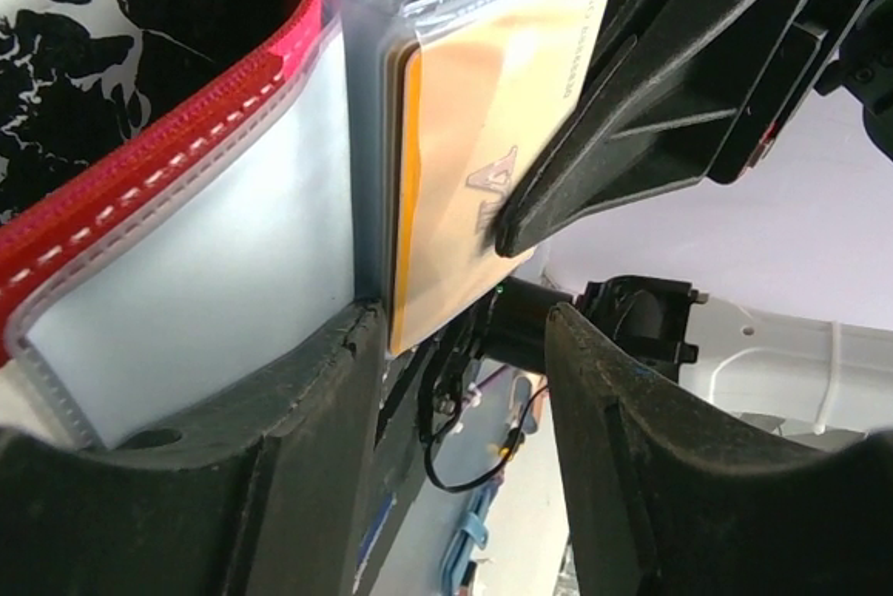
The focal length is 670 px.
does the gripper's pointing line pass within 2 cm of the orange-gold card located at 463,162
(Y/N)
N
What's the camera's distance to the orange-gold card located at 463,162, in cm? Round it.
~13 cm
